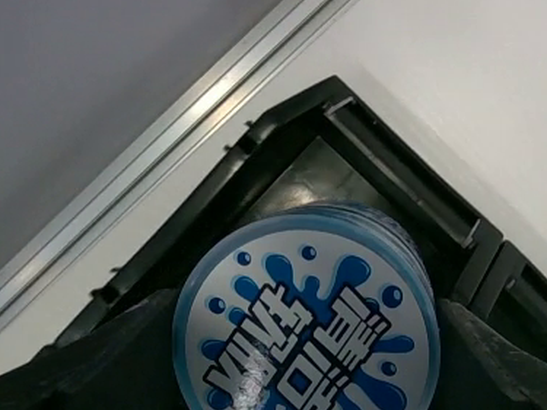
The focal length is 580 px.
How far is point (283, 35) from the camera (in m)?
0.341
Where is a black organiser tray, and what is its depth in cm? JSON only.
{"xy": [320, 146], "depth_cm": 31.8}
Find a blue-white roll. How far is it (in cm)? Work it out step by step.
Location: (307, 329)
Opposite edges: (175, 359), (436, 327)
Span in the image = √((436 − 175)² + (359 − 327)²) = 263 px
Real span ≈ 6.2 cm
Distance from the camera = focal length × real span ÷ span in the image = 580 × 6.2 ÷ 263 = 13.7 cm
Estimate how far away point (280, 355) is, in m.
0.134
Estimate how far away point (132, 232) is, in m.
0.330
